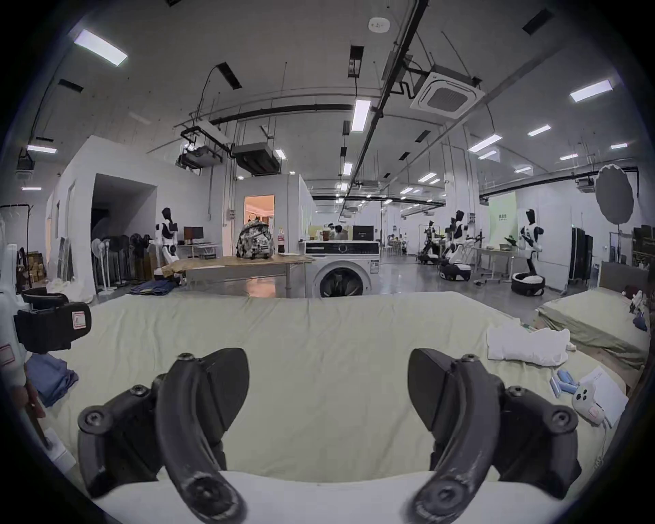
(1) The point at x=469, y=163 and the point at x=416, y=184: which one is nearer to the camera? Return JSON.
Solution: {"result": "point at x=469, y=163"}
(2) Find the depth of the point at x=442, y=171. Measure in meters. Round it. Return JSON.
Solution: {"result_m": 6.3}
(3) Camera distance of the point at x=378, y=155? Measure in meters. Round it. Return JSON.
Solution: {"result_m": 7.5}
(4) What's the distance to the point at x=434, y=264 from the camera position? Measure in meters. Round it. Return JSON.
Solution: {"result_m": 6.2}
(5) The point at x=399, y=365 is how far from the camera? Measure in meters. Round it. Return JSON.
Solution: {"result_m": 0.4}
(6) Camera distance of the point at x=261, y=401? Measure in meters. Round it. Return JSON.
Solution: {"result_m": 0.3}
